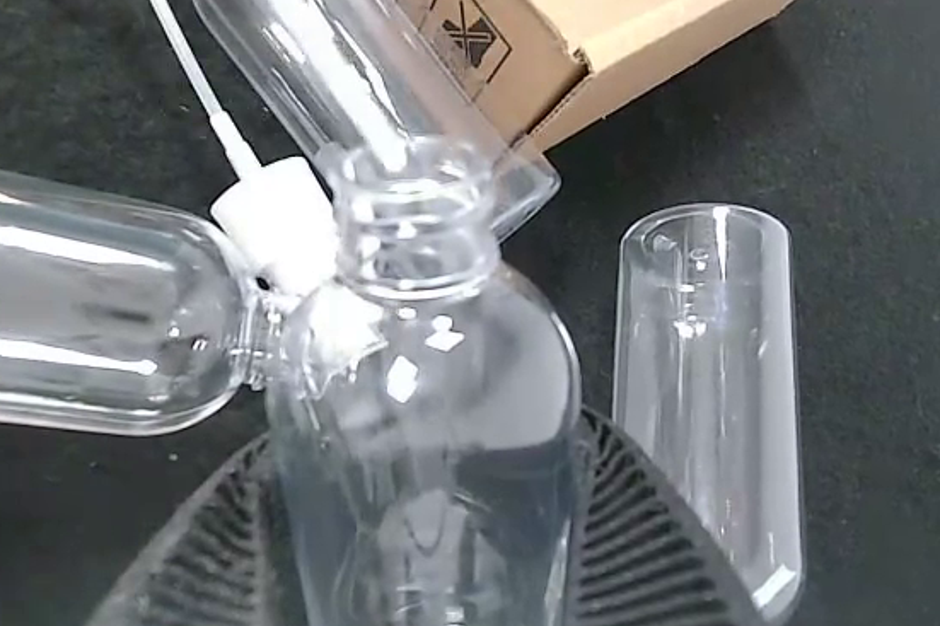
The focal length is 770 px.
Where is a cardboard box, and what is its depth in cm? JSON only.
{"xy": [558, 19], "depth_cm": 15.4}
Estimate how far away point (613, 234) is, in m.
0.207
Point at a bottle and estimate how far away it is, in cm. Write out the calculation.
Pixel: (297, 7)
Opposite edges: (290, 130), (412, 22)
Size in the image = √((412 − 290)² + (130 − 22)²) = 163 px
Physical size ≈ 3.4 cm
Depth = focal length × physical size / size in the image = 770 × 3.4 / 163 = 16.1 cm
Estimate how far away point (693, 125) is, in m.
0.232
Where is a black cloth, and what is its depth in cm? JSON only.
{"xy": [853, 118], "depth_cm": 26.4}
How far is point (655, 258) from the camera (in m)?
0.181
